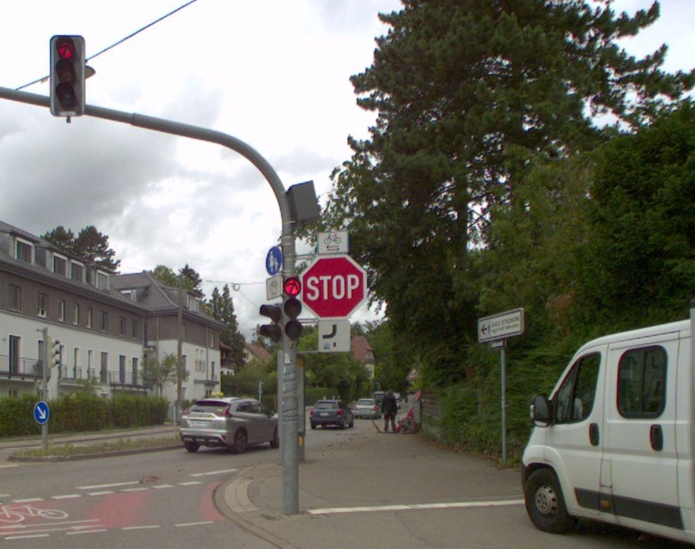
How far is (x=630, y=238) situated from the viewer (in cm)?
1076

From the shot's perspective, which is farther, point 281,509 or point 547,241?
point 547,241

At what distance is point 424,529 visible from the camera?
766 cm

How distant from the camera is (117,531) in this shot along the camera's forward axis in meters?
6.85

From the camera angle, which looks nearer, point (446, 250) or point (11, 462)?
point (11, 462)

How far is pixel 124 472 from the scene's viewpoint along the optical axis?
12899mm

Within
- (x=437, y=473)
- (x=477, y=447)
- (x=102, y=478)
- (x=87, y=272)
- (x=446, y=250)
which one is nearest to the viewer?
(x=102, y=478)

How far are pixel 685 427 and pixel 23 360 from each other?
36624 mm

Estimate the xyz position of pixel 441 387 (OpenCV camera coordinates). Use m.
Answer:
(2.56, 3.33, 20.21)

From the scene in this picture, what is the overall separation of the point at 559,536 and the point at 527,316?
25.4 ft

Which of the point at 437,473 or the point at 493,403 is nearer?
the point at 437,473

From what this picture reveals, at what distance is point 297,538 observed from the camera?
22.8 ft

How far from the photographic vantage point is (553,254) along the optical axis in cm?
1348

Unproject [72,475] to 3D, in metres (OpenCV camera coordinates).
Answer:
(-5.61, 3.99, 12.10)

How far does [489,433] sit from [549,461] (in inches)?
339

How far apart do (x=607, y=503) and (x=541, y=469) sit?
48.3 inches

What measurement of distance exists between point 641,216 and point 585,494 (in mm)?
4875

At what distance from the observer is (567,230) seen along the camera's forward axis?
1398cm

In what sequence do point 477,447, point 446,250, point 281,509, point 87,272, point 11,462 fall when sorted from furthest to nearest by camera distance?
point 87,272, point 446,250, point 477,447, point 11,462, point 281,509

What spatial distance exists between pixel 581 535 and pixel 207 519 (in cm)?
424

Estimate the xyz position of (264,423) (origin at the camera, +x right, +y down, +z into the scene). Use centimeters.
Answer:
(-260, 450, 1985)

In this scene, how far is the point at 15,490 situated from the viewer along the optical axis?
9647 mm

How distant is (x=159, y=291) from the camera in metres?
61.1
